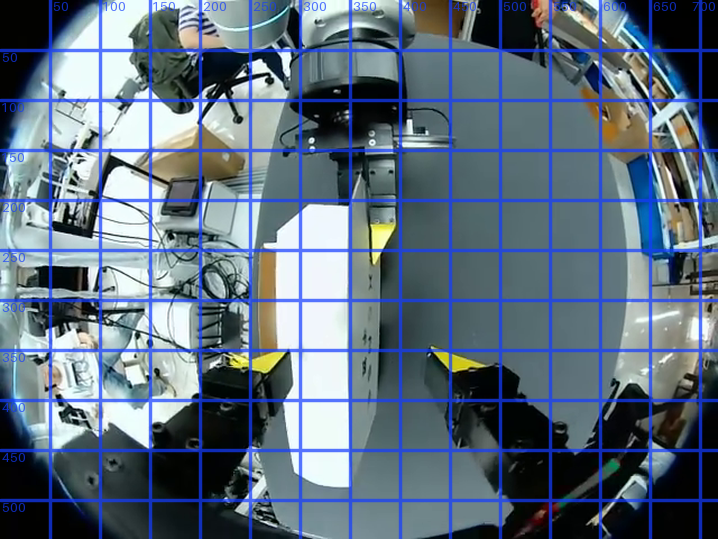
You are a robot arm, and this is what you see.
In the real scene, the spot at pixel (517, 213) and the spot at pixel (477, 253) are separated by 0.093 meters, point to point.
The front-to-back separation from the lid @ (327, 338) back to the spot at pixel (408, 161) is 0.184 meters.
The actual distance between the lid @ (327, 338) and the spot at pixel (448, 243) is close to 0.226 meters.
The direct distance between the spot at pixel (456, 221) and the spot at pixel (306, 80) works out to 0.257 meters.
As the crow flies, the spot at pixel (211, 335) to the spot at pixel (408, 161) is 1.146 meters.
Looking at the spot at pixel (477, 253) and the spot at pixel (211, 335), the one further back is the spot at pixel (211, 335).
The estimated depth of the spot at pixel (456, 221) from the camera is 0.290 meters.
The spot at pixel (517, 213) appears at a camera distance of 0.280 meters.
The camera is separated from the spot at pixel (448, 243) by 0.290 meters.
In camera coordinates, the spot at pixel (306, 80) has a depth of 0.083 meters.
